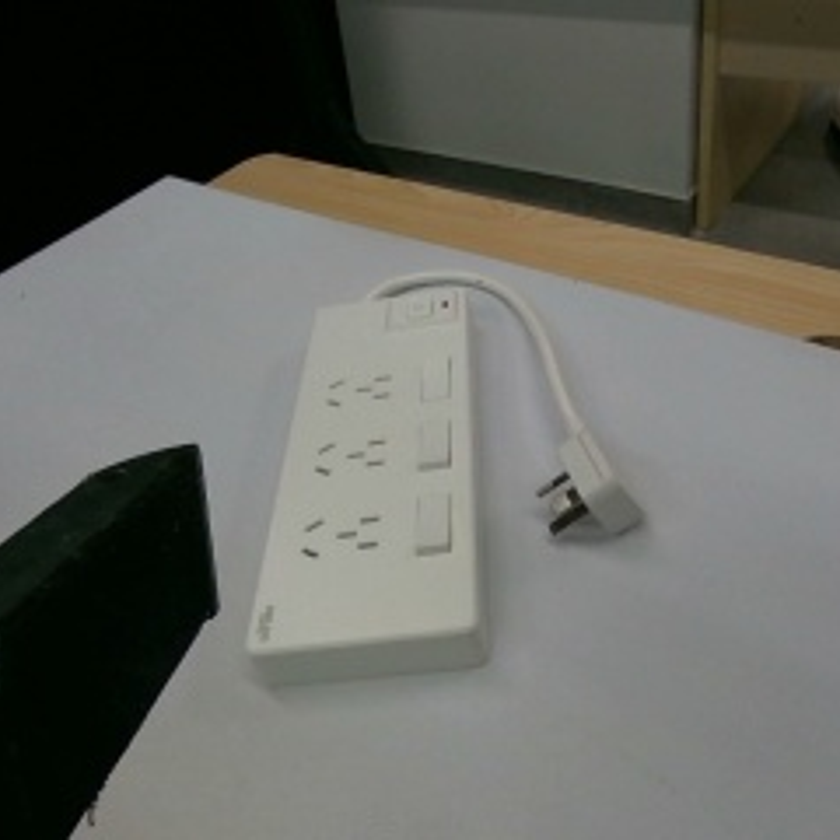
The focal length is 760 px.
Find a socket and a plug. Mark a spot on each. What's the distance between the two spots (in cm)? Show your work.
Socket: at (365, 610), depth ≈ 27.7 cm
Plug: at (589, 498), depth ≈ 29.4 cm
Offset in the image plane ≈ 9.2 cm
Depth offset = 29.4 − 27.7 = 1.7 cm
Total distance = √(offset in the image plane² + depth offset²) = √(9.2² + 1.7²) = 9.4 cm
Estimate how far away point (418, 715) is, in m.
0.271
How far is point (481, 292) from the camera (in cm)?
45.7
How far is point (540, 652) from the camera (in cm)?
28.2
